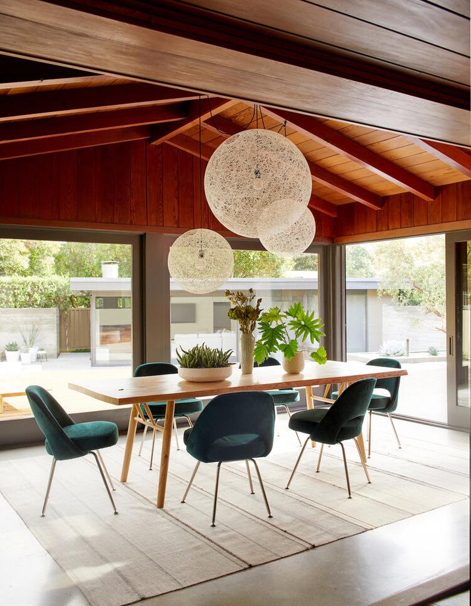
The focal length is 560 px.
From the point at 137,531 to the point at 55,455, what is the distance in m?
0.69

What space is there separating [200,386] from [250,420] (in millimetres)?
570

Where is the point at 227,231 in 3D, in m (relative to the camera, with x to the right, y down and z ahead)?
(-0.09, -0.82, 6.42)

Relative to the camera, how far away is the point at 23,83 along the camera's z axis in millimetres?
3160

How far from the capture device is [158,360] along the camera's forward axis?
603cm

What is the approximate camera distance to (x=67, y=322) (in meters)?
5.66

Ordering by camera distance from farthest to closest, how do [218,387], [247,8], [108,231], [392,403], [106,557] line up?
1. [108,231]
2. [392,403]
3. [218,387]
4. [106,557]
5. [247,8]

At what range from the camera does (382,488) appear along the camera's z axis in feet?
13.3

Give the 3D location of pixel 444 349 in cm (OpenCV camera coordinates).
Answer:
(227, 50, 605)

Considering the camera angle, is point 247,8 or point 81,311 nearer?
point 247,8

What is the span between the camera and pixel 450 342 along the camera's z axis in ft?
19.4

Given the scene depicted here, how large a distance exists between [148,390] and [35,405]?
0.71 m

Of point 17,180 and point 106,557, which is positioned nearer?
point 106,557

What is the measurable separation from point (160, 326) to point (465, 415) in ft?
11.0

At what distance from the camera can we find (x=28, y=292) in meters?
5.43

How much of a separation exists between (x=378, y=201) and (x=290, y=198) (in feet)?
10.2

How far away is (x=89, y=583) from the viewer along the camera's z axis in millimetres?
2715

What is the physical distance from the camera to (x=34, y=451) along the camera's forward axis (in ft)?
16.8

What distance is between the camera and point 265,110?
199 inches

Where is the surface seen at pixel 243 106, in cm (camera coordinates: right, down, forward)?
(8, -185, 525)

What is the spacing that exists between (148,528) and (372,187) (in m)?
4.59

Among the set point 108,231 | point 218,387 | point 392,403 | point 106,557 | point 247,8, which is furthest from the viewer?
point 108,231
